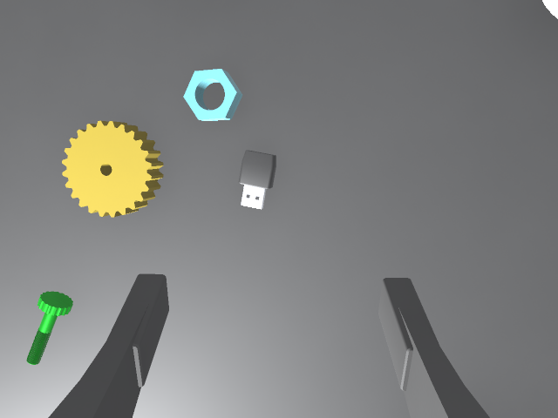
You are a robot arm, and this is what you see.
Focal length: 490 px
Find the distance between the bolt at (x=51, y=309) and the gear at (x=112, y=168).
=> That's roughly 3.7 in.
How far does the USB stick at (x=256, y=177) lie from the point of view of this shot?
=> 10.4 in.
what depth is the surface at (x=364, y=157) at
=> Somewhere near 10.3 in.
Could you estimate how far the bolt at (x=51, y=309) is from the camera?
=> The bolt at (x=51, y=309) sits about 11.2 in away.
